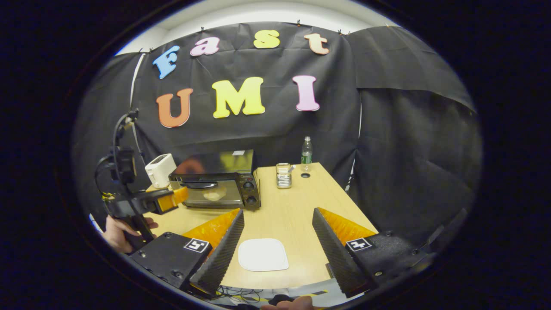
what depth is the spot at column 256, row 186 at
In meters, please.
0.486 m
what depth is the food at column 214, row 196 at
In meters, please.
0.489 m
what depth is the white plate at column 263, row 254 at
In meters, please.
0.315 m
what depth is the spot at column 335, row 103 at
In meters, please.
0.884 m
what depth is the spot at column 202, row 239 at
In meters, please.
0.075 m
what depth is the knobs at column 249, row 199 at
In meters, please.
0.506 m
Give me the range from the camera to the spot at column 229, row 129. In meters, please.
0.881 m
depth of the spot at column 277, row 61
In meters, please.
0.743 m
